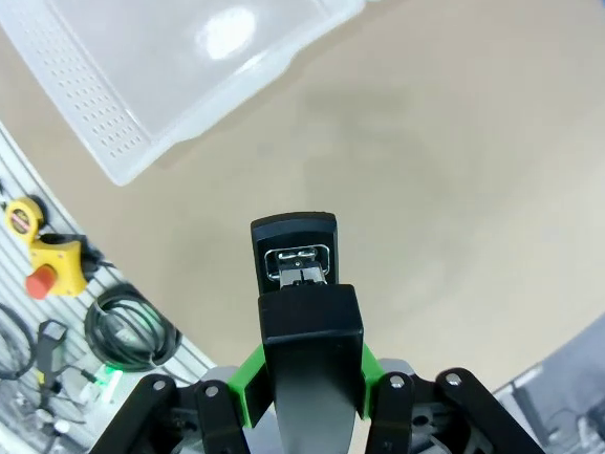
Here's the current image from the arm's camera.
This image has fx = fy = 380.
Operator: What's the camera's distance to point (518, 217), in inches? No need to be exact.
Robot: I'd say 14 inches.
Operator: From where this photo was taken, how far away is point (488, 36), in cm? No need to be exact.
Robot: Roughly 29 centimeters from the viewpoint.
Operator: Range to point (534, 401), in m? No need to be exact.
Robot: Around 1.83 meters.
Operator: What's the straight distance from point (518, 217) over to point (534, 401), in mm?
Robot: Estimated: 2152 millimeters.
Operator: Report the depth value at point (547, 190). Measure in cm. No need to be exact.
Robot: I'd say 35 centimeters.
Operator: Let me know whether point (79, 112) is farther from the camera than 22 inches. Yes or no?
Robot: No.
